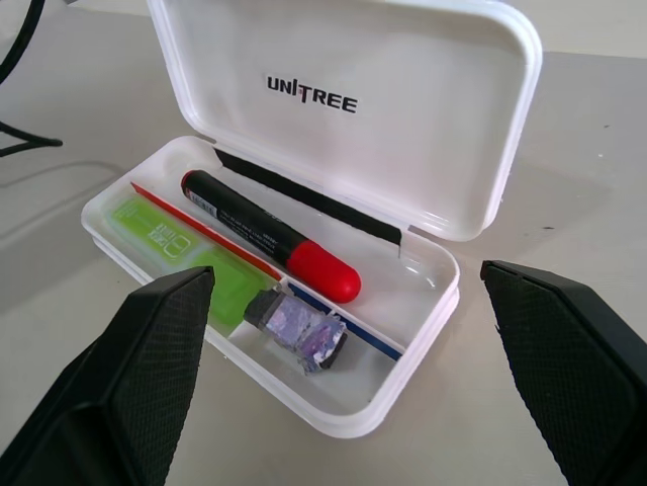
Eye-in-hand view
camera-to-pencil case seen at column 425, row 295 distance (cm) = 17.6
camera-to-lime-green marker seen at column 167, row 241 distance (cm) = 21.0
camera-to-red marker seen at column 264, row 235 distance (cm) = 19.6
